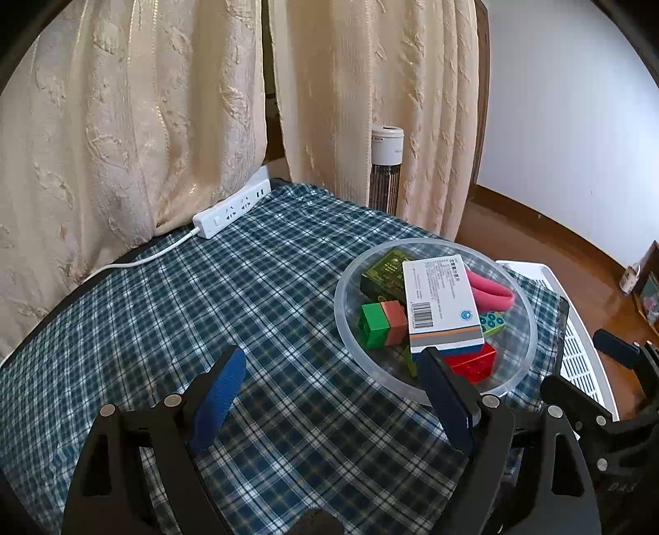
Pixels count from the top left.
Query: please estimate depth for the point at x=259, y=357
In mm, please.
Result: 240 mm
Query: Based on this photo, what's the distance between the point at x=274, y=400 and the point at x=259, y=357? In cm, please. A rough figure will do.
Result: 5 cm
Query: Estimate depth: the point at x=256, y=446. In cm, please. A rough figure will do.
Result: 17 cm
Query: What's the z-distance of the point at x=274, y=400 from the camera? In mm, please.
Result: 205 mm
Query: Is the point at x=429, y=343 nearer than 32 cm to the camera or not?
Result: yes
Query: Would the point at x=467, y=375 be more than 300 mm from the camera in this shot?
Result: no
